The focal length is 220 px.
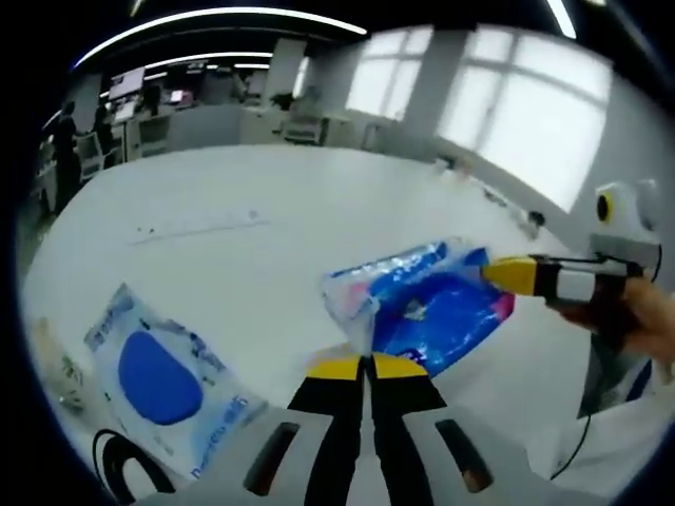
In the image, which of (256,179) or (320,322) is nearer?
(320,322)

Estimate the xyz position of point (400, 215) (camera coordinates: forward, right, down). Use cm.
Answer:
(50.7, 9.2, -10.2)

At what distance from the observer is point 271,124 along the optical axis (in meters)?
2.382

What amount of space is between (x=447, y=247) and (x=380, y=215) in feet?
0.983

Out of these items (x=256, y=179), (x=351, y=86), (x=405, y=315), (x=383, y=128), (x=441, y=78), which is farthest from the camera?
(x=351, y=86)

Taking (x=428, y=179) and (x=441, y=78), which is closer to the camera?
(x=428, y=179)

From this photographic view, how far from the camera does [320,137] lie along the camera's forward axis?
9.049 feet

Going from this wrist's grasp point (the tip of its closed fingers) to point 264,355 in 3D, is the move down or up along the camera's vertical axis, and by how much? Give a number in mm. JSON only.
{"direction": "down", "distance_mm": 42}

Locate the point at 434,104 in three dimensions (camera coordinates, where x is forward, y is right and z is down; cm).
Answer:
(216.7, 90.6, -190.5)

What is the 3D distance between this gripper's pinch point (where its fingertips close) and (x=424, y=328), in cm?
4.7

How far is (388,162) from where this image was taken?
0.944 meters

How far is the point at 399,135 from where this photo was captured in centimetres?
263.7

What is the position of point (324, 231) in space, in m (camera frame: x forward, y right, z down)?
(0.377, -0.061, -0.048)

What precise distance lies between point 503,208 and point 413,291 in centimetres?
115.1

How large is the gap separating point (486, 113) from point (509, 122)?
285 mm

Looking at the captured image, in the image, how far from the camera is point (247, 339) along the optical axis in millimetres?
193

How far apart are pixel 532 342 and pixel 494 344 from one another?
107mm

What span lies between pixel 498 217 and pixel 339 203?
0.701 meters

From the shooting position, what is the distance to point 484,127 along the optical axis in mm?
1787

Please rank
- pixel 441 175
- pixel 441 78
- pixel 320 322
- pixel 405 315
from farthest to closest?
pixel 441 78, pixel 441 175, pixel 320 322, pixel 405 315

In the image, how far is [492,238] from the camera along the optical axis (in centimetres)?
57.9

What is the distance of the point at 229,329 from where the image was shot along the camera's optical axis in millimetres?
195

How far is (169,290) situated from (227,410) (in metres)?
0.169

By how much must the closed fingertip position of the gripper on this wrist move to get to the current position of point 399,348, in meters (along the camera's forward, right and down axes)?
(0.002, 0.026, 0.003)

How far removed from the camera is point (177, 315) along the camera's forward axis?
18.0cm

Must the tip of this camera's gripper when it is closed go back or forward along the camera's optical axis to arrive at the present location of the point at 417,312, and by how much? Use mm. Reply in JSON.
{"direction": "forward", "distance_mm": 23}

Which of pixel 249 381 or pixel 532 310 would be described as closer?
pixel 249 381
